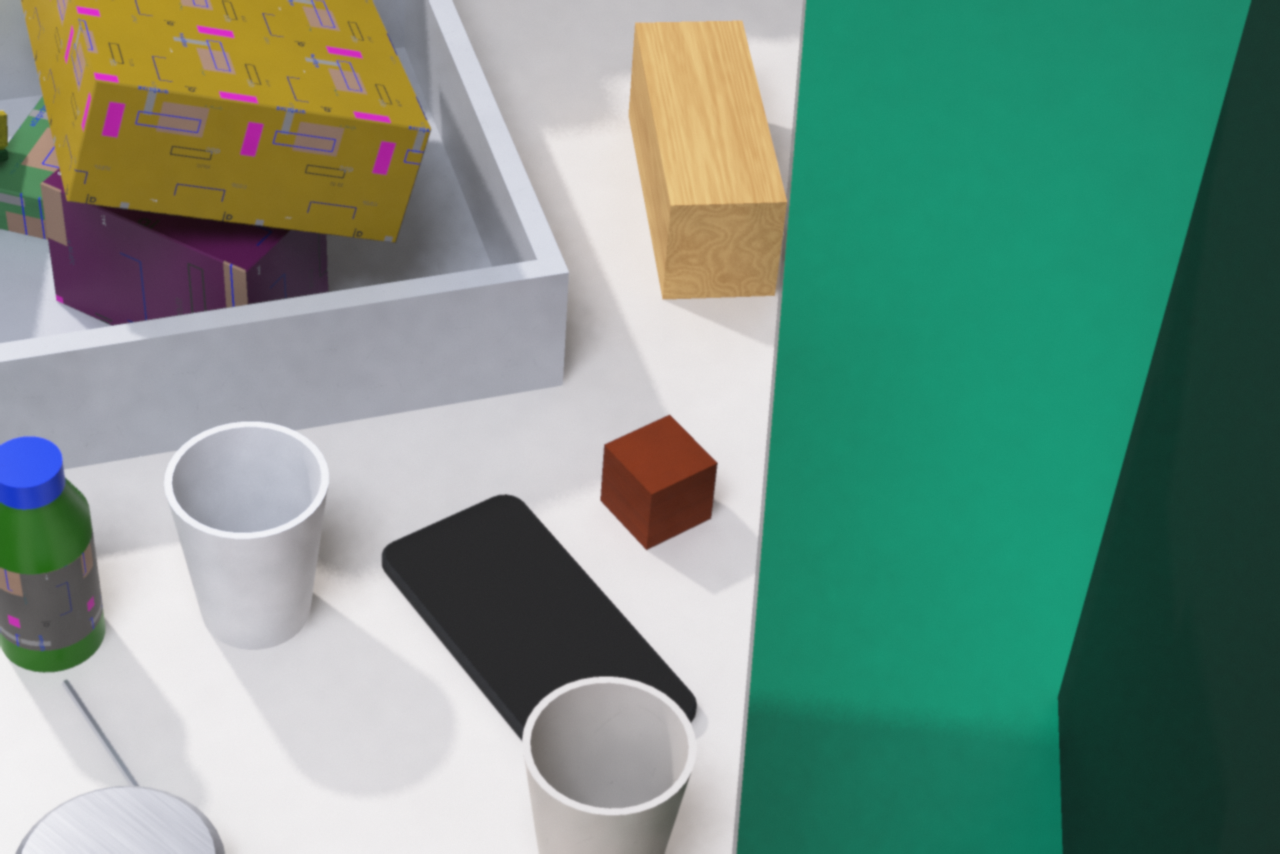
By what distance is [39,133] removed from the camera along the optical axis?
1.329 m

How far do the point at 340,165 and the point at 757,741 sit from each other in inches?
36.15

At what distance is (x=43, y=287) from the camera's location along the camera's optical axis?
50.61 inches

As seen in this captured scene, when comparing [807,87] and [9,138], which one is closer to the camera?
[9,138]

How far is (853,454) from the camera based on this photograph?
222.1 centimetres

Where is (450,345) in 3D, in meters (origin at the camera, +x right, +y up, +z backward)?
(-0.091, 0.039, -1.219)

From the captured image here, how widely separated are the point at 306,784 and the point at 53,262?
1.090ft

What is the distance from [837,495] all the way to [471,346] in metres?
0.997

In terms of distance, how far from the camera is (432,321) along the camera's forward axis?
1205 millimetres

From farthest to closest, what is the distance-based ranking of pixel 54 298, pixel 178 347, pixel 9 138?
pixel 9 138
pixel 54 298
pixel 178 347

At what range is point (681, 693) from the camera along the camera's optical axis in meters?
1.115

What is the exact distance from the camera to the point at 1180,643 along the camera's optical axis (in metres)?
1.563

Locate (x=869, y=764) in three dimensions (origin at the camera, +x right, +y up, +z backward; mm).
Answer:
(180, -264, -1977)

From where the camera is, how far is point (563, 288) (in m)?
1.216

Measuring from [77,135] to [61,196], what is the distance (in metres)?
0.088

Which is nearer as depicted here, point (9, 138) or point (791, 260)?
point (9, 138)

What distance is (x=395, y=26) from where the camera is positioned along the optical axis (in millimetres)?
1437

